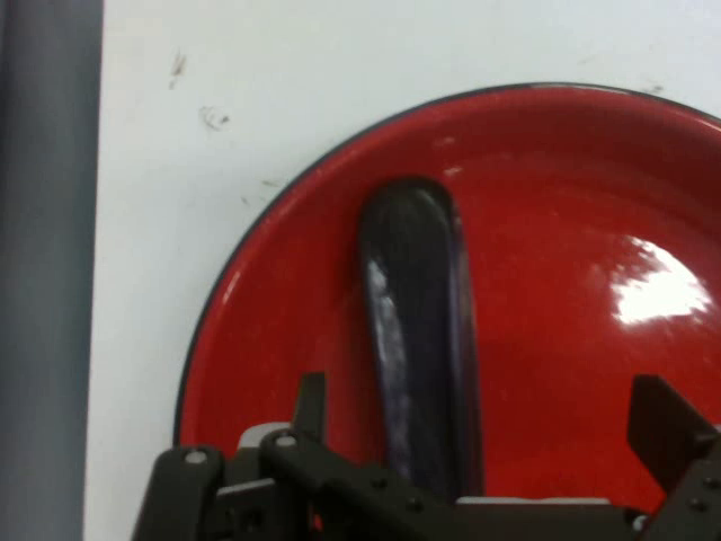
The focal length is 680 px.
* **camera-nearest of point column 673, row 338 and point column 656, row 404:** Point column 656, row 404.
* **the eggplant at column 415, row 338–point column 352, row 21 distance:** 171 mm.
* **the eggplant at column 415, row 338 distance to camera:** 234 mm.
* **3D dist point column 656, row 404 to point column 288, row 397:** 149 mm.
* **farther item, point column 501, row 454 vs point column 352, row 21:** Point column 352, row 21.
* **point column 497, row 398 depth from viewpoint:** 255 mm.
